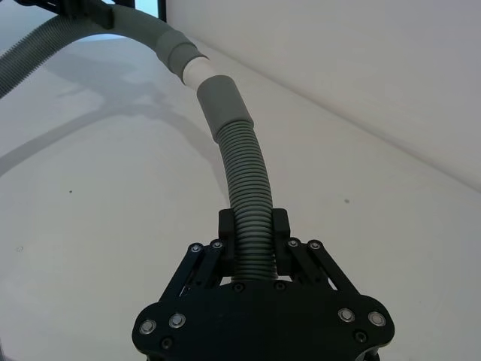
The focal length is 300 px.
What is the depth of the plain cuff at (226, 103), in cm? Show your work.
Actual size ≈ 2.7 cm
Opposite edges: (204, 114), (241, 97)
Size in the image = √((241 − 204)² + (114 − 97)²) = 41 px
Distance = focal length × actual size ÷ size in the image = 300 × 2.7 ÷ 41 = 19.8 cm
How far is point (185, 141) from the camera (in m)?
0.386
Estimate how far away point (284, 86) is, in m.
0.530
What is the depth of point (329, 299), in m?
0.113
